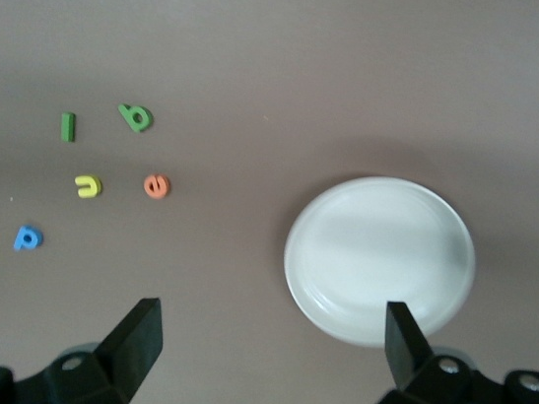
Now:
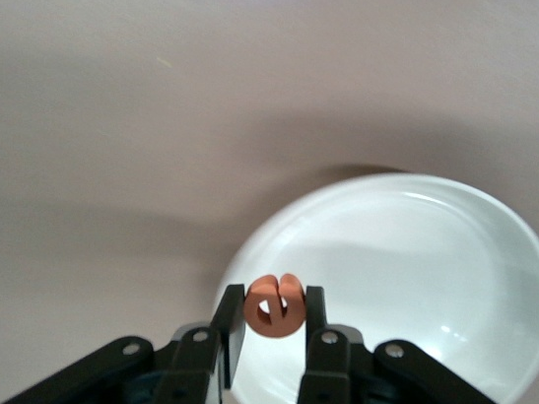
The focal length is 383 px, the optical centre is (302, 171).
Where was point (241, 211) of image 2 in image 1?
[300, 195]
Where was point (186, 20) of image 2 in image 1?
[278, 98]
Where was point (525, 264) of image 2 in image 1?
[455, 231]
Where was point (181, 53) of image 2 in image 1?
[275, 114]
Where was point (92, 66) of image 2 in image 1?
[230, 119]
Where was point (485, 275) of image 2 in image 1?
[435, 238]
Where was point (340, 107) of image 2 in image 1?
[354, 142]
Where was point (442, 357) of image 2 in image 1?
[412, 287]
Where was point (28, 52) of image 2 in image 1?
[201, 112]
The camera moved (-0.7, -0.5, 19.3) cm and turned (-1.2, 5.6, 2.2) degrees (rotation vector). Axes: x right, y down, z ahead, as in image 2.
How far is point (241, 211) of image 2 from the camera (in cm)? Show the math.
Same point in image 1: (300, 195)
Lens distortion: small
Corrected for the turn = (300, 195) rotated by (1.2, -5.6, -2.2) degrees = (263, 188)
Shift in y = 188 − 211 = -23 px
Pixels from centre = 188 − 171 = 17 px
Depth = (focal length × move down − pixels from centre × move ahead) / shift = (383 × (-0.5) − 17 × 19.3) / (-23) = (-191.5 − 328.1) / (-23) = -519.6 / (-23) = 22.6 cm
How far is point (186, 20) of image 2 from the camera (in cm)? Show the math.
Same point in image 1: (278, 98)
Lens distortion: small
Corrected for the turn = (278, 98) rotated by (1.2, -5.6, -2.2) degrees = (237, 90)
Shift in y = 90 − 20 = 70 px
Pixels from centre = 90 − 171 = -81 px
Depth = (focal length × move down − pixels from centre × move ahead) / shift = (383 × (-0.5) − (-81) × 19.3) / 70 = (-191.5 − (-1563.3)) / 70 = 1371.8 / 70 = 19.6 cm
